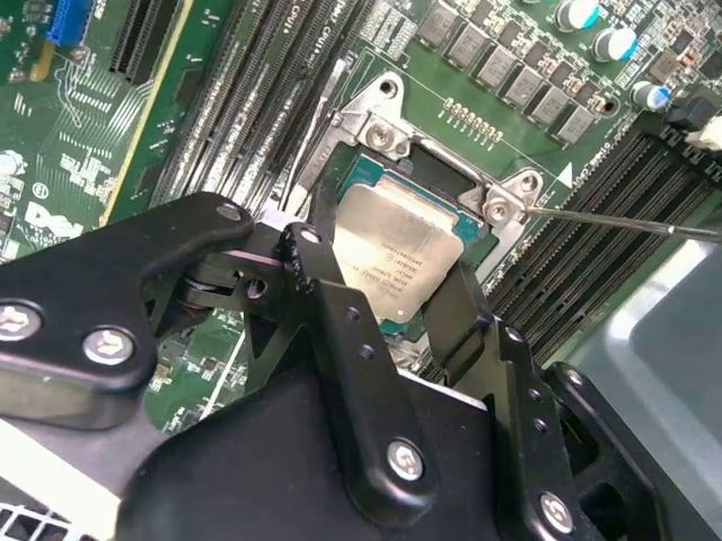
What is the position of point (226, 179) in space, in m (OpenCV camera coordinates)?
(-0.044, -0.029, 0.147)

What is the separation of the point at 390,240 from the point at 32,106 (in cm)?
12.0

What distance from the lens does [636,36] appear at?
13.1 centimetres

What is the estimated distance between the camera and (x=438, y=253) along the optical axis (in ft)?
0.468

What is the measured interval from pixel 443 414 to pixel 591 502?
0.130 feet

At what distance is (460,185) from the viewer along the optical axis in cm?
15.0

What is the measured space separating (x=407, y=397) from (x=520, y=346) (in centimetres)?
5.5

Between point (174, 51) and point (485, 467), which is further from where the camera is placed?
point (174, 51)

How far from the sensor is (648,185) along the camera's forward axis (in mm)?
148

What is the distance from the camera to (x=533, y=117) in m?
0.139

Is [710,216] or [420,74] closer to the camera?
[420,74]

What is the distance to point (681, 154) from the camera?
0.137 m

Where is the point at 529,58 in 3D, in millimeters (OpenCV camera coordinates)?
(51, -63, 133)

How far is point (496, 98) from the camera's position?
0.453 ft

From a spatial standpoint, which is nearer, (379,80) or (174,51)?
(174,51)

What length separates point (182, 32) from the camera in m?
0.102

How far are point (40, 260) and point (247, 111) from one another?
0.286ft

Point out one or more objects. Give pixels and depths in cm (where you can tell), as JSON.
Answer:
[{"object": "thin lever wire", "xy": [632, 221]}, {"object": "cpu", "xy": [394, 255], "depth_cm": 14.2}]
